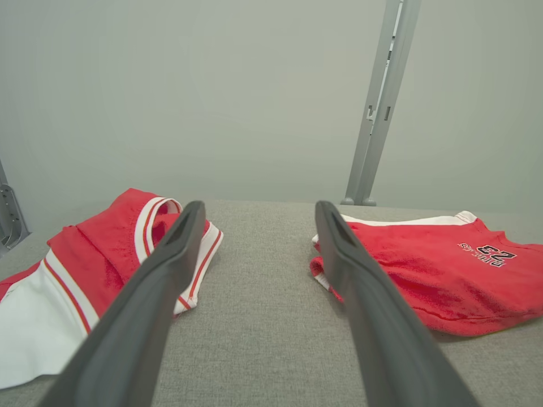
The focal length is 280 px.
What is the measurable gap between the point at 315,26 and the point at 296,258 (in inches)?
21.70

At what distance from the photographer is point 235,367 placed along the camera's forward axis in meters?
0.219

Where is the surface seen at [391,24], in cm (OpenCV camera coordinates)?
(27.7, -41.5, 63.5)

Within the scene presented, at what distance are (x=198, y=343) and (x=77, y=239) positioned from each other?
0.473 ft

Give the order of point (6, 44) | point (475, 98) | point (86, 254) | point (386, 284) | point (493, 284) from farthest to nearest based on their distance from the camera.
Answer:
point (475, 98)
point (6, 44)
point (493, 284)
point (86, 254)
point (386, 284)

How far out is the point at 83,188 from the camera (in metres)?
0.733

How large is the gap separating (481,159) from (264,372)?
88.0 centimetres

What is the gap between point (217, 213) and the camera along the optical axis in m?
0.424

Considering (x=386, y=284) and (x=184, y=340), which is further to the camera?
(x=184, y=340)

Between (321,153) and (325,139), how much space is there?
0.038m

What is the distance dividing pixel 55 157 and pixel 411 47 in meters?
0.942

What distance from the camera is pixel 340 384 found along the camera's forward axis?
218 mm

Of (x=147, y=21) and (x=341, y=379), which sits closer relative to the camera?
(x=341, y=379)

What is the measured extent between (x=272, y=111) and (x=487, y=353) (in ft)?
1.982

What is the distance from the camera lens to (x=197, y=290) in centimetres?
27.6

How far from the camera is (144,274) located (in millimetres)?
70

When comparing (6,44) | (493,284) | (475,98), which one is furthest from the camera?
(475,98)

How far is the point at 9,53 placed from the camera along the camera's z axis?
56.3 centimetres

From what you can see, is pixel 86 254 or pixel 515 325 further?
pixel 515 325

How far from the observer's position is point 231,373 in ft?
0.706

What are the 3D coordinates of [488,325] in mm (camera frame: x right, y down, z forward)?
(195, 110, 258)

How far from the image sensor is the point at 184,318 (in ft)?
0.823

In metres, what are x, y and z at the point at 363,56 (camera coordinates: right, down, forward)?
(0.218, -0.351, 0.660)
